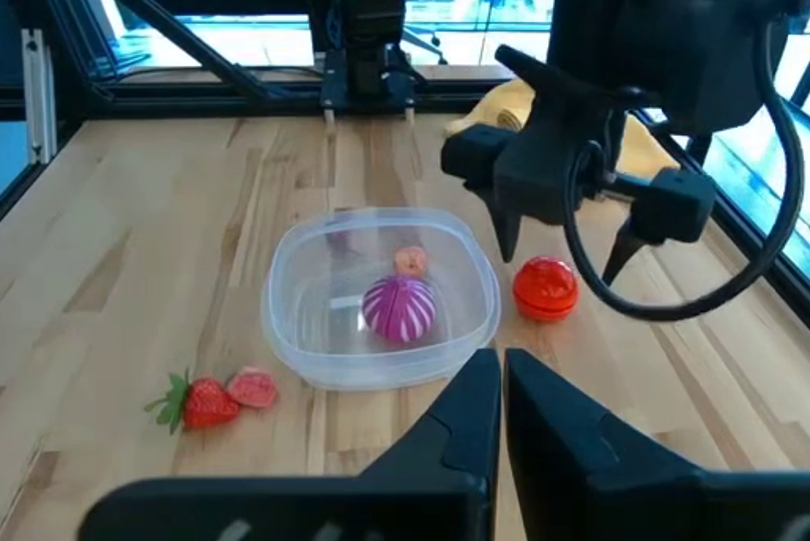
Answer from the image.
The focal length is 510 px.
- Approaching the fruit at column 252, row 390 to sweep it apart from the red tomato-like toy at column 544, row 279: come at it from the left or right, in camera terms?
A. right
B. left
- A
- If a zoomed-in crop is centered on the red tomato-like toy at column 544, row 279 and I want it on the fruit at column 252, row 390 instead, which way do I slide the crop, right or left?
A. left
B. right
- A
